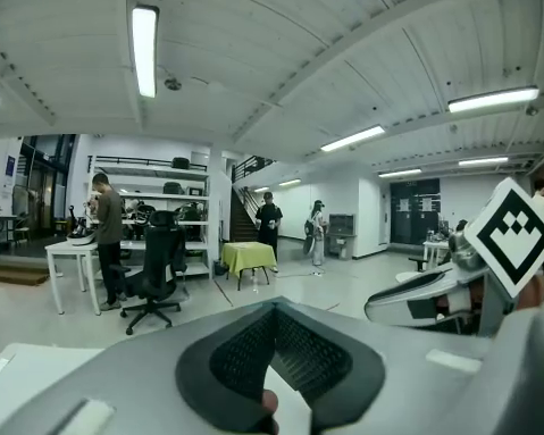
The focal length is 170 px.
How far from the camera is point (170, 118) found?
270.5 centimetres

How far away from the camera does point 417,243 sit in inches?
203.28

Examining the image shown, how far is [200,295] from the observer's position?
2179mm

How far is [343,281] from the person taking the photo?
2958 mm

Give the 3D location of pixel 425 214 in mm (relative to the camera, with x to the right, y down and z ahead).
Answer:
(5544, -159, 4952)

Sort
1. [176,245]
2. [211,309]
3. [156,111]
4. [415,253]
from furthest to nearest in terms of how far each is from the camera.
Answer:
[415,253] → [156,111] → [211,309] → [176,245]

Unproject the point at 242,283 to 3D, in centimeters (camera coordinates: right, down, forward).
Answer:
(-50.3, 111.1, 276.0)

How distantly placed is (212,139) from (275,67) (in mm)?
2102

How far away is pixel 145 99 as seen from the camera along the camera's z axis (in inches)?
80.63

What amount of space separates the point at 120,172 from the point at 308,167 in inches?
192.33

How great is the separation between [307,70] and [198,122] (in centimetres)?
224.9

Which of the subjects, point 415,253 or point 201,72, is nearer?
point 201,72

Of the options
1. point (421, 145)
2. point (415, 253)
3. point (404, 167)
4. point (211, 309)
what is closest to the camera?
point (211, 309)

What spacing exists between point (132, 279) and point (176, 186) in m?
1.797

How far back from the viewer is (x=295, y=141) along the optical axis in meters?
3.789

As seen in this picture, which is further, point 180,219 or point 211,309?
point 180,219

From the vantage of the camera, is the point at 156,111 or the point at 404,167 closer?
the point at 156,111

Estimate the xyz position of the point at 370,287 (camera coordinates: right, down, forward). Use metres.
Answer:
(1.716, 1.225, 2.594)

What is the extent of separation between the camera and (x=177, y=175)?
2.792 m

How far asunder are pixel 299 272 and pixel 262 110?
3.110 m

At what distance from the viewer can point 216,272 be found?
10.128 feet

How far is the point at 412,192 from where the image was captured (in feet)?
17.361

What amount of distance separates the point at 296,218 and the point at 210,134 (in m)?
4.086
